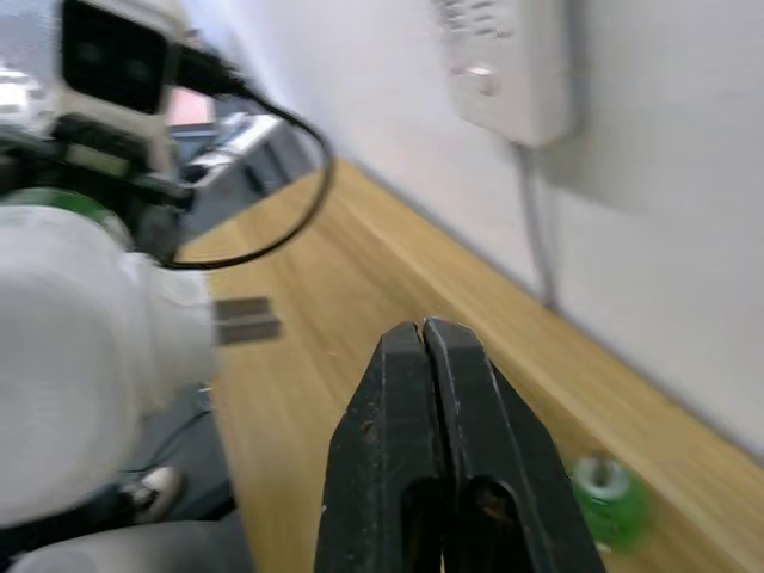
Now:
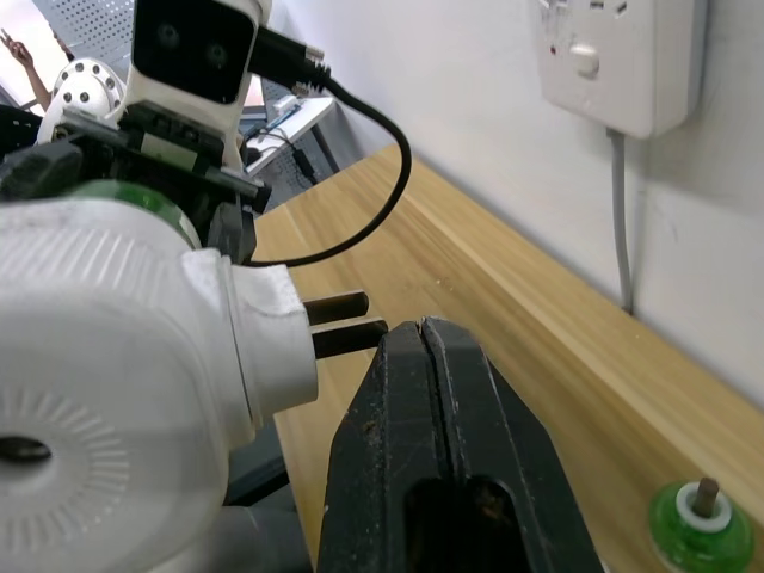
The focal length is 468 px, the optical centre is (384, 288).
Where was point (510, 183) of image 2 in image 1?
[443, 193]
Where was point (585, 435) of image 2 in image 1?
hidden
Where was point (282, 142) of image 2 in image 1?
[232, 158]
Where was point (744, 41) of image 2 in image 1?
[605, 65]
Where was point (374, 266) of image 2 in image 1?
[318, 277]
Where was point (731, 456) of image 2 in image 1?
[637, 435]
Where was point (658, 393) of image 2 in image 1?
[576, 382]
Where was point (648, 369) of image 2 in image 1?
[568, 361]
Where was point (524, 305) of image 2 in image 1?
[458, 307]
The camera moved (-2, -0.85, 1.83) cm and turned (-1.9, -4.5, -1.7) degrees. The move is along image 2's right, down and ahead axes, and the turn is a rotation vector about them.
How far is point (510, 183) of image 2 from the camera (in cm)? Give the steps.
Same point in image 1: (443, 193)
Lens distortion: small
With the camera's turn undone = (443, 193) rotated by (1.9, 4.5, 1.7) degrees = (484, 178)
Disparity in x = 484 - 510 = -26 px
Pixels from centre = 484 - 384 = 100 px
Depth = (focal length * move right - pixels from centre * move ahead) / disparity = (468 * (-2) - 100 * 1.83) / (-26) = (-936 - 183) / (-26) = -1119 / (-26) = 43.0 cm
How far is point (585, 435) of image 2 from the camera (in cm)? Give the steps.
Same point in image 1: hidden, so can't triangulate
Depth by eye ≈ 31.1 cm
